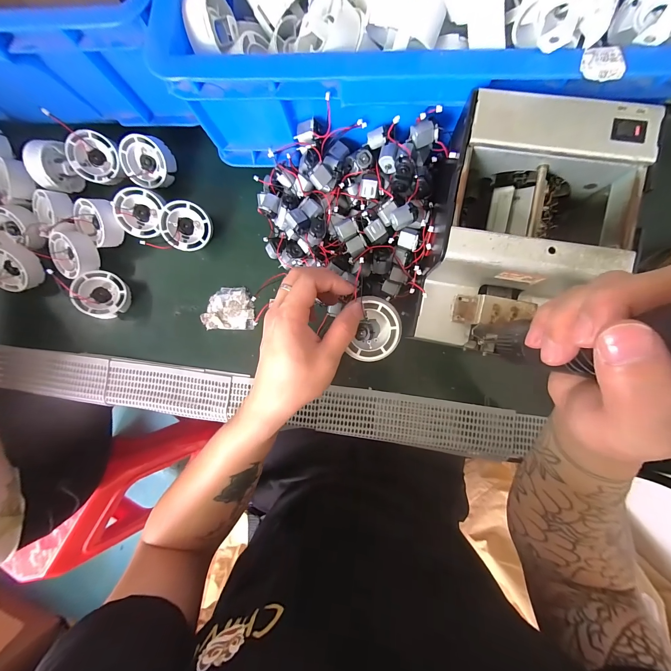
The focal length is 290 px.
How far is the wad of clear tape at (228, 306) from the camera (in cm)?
36.6
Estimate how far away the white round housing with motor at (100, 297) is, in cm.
35.5
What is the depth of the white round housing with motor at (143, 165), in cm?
35.0
